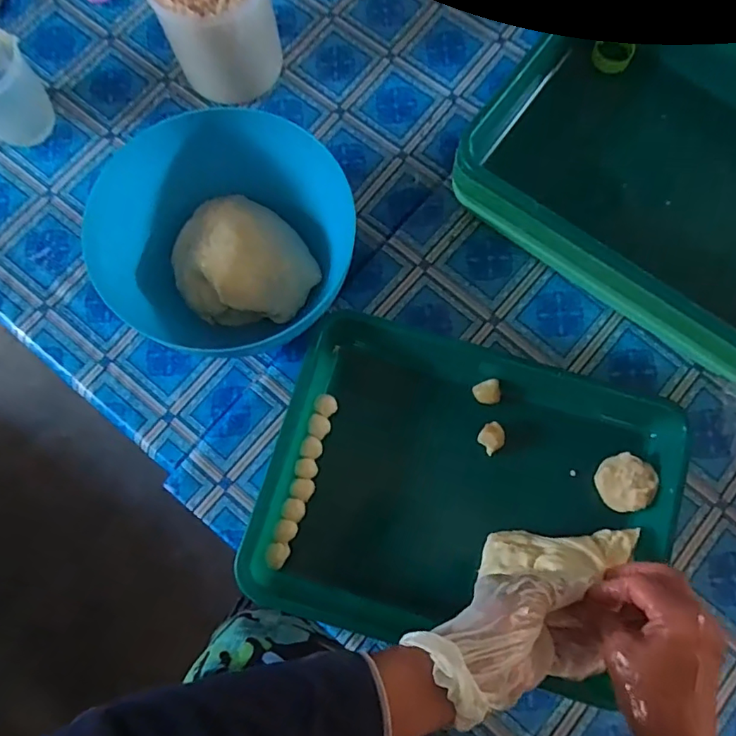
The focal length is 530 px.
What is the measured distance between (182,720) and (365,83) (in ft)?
2.195

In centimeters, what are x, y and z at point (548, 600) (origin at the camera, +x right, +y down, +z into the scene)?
(13.2, 17.1, 36.8)

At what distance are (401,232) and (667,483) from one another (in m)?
0.362

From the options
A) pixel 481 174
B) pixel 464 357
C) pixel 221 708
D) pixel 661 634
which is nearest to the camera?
pixel 221 708

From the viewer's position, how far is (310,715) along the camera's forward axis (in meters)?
0.288

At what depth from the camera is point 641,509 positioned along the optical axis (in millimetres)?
467

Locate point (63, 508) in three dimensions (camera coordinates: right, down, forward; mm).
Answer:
(-733, 345, 1291)

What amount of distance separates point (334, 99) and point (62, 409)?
0.982 metres

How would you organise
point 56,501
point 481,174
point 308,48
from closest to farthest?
point 481,174 → point 308,48 → point 56,501

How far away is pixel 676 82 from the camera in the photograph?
554 mm

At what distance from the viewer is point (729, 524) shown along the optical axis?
0.483m

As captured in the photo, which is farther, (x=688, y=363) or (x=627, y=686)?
(x=688, y=363)

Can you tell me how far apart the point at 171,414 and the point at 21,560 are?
981mm

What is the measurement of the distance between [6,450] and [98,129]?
881 millimetres

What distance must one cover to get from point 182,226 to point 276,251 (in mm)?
121

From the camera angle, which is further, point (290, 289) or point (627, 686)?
point (290, 289)

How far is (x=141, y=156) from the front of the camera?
0.555 m

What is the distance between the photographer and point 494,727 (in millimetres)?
440

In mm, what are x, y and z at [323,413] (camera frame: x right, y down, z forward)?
(-42, 46, 511)

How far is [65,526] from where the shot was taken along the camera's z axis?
129.4cm

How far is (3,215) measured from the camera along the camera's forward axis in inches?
25.41

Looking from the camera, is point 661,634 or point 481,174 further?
point 481,174

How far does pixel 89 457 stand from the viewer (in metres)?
1.314
